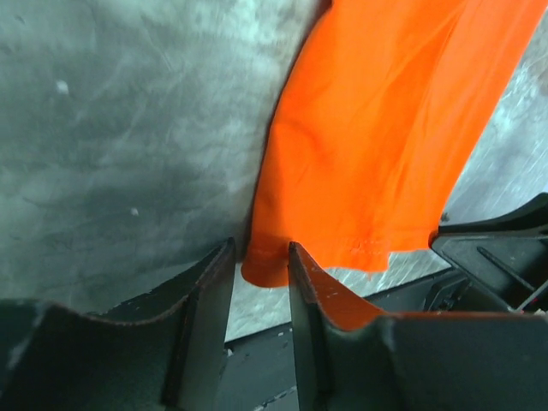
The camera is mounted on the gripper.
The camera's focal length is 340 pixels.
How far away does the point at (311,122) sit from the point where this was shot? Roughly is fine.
About 13 centimeters

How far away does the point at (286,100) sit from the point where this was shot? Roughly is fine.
About 13 centimeters

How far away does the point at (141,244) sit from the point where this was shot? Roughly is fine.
About 12 centimeters

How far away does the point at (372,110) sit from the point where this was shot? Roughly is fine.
About 16 centimeters

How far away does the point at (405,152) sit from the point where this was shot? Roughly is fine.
About 19 centimeters

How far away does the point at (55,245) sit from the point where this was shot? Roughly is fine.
About 10 centimeters

